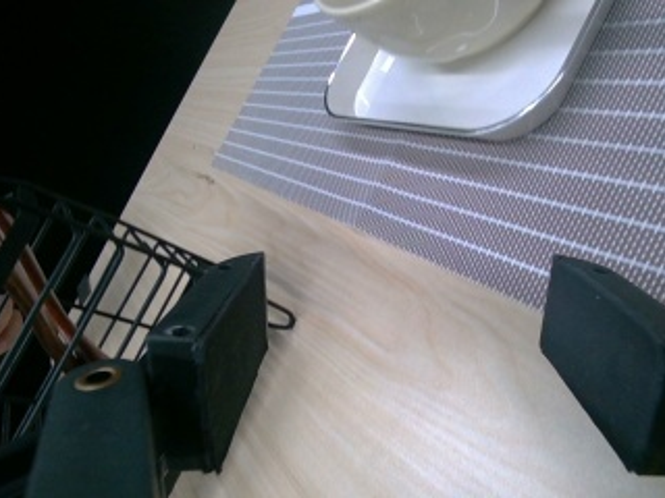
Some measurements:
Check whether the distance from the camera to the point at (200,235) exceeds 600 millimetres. No.
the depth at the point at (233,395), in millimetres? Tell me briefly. Roughly 81 millimetres.
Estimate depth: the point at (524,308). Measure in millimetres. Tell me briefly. Estimated at 155 millimetres.
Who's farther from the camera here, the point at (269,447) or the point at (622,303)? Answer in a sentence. The point at (269,447) sits farther back.
